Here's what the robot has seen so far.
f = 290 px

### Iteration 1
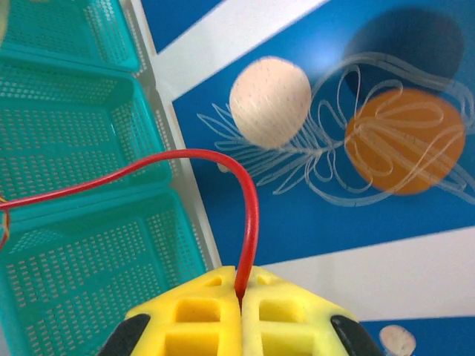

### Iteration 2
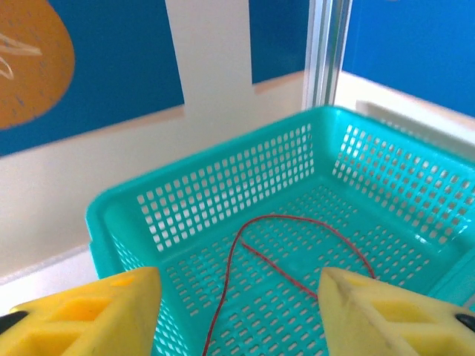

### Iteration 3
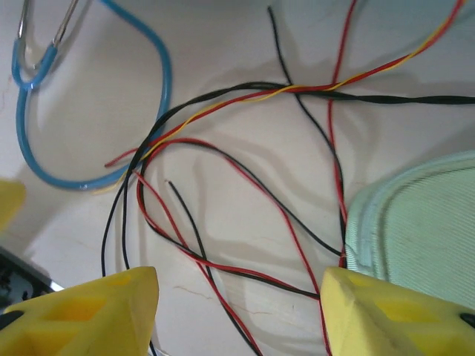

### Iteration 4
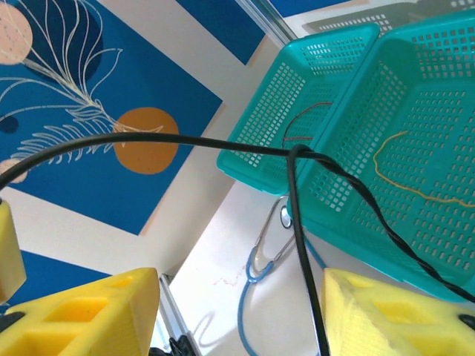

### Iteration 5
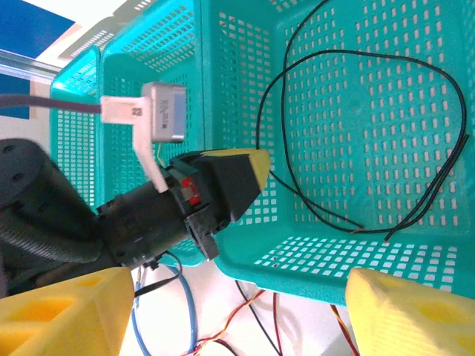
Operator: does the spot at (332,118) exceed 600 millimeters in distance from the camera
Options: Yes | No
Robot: No
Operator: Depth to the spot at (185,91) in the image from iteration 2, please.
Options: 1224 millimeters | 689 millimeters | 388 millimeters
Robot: 388 millimeters
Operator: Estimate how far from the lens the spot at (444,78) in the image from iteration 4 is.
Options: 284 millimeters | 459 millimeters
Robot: 459 millimeters
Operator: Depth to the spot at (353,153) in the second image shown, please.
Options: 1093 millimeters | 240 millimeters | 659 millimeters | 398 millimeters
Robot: 398 millimeters
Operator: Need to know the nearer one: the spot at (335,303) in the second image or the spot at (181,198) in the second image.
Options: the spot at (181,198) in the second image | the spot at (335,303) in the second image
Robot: the spot at (335,303) in the second image
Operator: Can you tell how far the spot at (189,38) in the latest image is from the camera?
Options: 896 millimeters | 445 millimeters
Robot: 445 millimeters
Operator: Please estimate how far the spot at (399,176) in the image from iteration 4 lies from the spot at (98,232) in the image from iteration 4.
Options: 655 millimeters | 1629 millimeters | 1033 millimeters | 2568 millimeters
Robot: 655 millimeters
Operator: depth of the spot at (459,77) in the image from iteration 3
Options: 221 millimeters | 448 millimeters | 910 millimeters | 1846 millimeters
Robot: 221 millimeters
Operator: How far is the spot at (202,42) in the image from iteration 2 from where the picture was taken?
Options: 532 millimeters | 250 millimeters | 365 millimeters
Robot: 365 millimeters
